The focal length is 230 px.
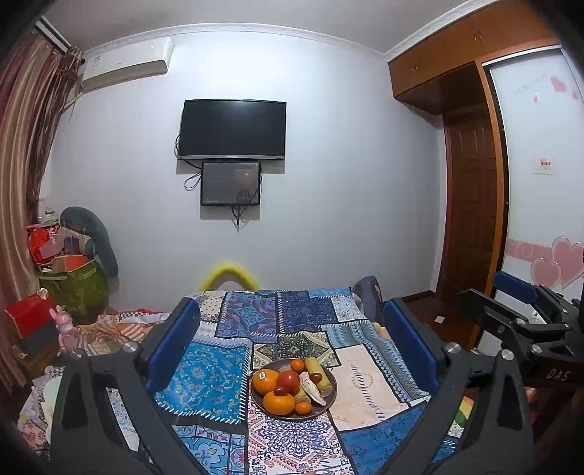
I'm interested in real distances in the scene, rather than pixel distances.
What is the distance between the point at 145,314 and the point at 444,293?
8.283 ft

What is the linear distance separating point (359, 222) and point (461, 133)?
4.736 ft

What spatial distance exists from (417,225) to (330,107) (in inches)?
51.92

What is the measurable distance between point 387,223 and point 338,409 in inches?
66.05

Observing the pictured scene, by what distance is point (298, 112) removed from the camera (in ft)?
4.855

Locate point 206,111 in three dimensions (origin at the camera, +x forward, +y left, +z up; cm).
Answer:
(125.5, 57.5, 82.6)

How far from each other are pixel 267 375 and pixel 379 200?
1.661 meters

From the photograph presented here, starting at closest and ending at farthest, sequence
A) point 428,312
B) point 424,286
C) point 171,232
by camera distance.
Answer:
point 171,232 → point 428,312 → point 424,286

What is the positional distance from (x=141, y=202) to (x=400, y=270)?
2234mm

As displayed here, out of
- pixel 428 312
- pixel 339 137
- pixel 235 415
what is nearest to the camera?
pixel 235 415

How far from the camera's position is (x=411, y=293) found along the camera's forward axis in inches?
80.62

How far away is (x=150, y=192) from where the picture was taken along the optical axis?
4.244ft

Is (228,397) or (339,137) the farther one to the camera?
(339,137)

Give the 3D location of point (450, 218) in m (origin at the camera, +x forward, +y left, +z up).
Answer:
(1.854, -1.590, 0.168)

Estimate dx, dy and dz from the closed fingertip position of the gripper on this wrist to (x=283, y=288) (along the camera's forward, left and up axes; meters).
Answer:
(1.518, 0.067, -0.360)

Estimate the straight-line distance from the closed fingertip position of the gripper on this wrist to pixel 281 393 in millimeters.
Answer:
348

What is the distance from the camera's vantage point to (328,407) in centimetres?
36.3

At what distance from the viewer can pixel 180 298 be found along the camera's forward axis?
144.3 centimetres

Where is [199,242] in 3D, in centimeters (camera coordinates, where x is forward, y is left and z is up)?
(143.9, 63.4, -5.0)

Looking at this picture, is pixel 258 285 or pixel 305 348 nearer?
pixel 305 348

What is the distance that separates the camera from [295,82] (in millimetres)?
1432

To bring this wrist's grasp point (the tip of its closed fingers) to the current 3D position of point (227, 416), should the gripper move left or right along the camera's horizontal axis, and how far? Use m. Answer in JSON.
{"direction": "left", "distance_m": 0.130}

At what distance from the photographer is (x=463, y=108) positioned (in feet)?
4.733

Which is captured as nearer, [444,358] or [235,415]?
[444,358]

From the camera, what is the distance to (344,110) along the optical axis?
1.565m

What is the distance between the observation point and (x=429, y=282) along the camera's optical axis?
210.7 cm

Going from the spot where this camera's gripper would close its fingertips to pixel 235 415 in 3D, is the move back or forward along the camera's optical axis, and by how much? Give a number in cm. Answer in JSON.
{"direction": "forward", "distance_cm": 20.2}
